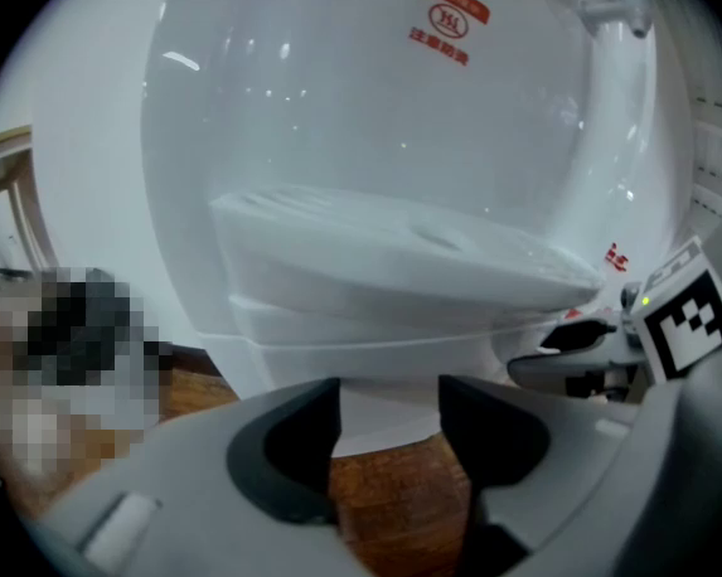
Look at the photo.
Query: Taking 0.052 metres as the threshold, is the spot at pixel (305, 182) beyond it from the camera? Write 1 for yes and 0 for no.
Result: 1
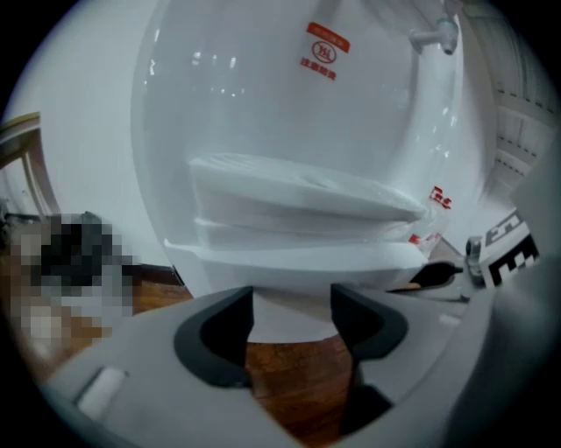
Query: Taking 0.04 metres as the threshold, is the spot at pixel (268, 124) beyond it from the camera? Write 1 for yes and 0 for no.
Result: 1
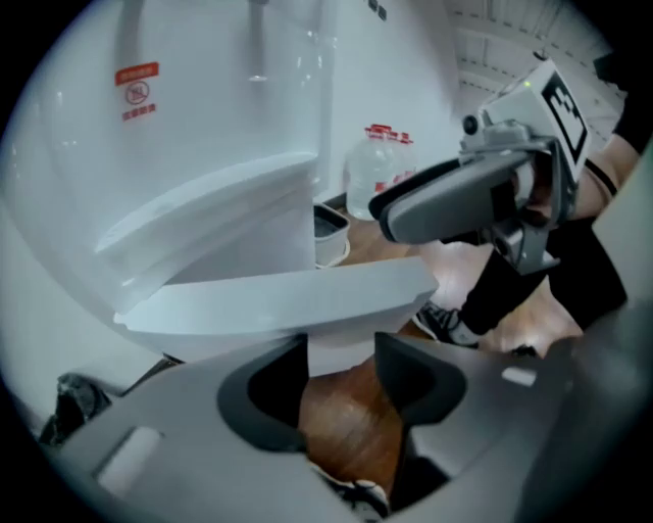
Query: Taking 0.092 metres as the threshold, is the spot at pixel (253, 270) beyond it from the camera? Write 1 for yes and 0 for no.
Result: 1
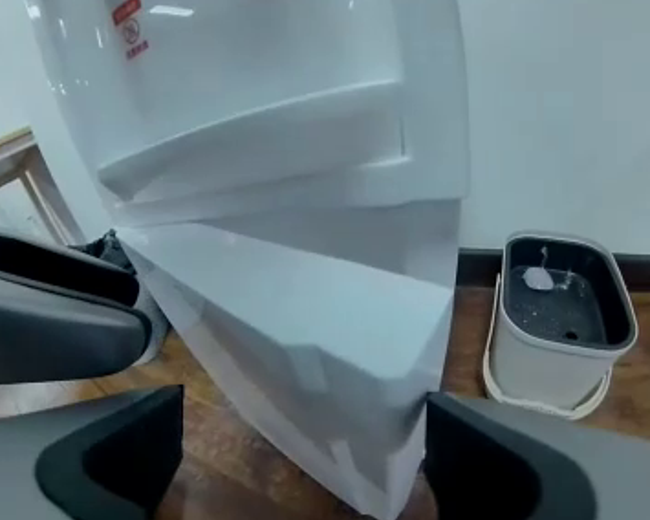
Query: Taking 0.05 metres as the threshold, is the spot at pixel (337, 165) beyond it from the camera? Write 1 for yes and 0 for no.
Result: 1
